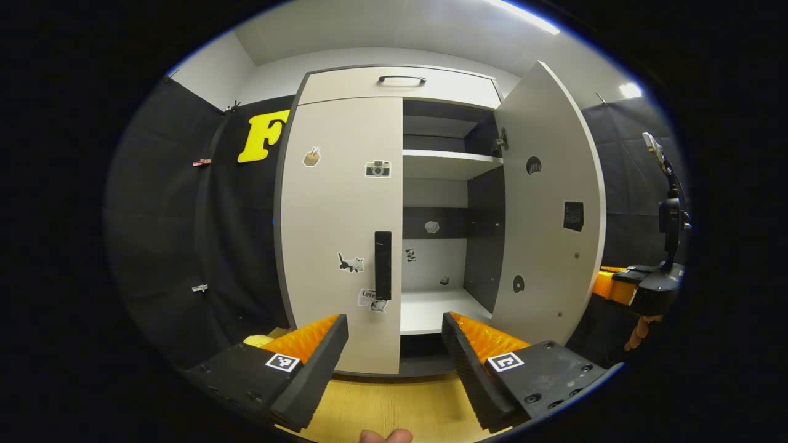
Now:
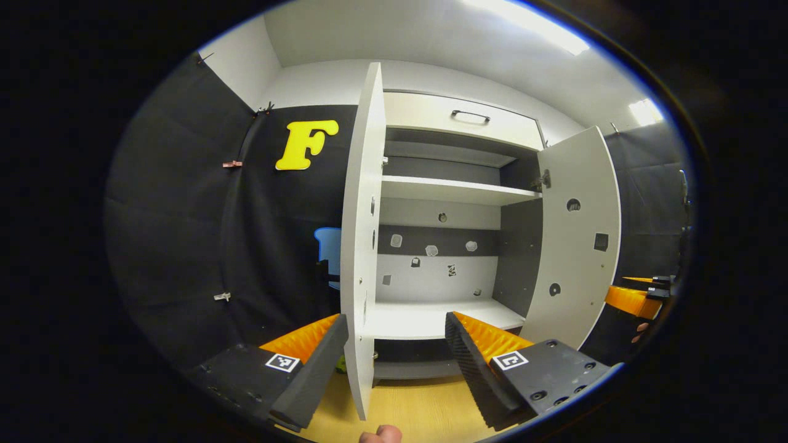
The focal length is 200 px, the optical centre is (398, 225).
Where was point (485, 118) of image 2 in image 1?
moved
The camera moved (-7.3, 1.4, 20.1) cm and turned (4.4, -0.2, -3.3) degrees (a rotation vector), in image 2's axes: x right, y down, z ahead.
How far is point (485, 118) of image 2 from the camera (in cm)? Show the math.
Match in image 1: it moved, so can't triangulate
Estimated depth ≈ 7.8 cm
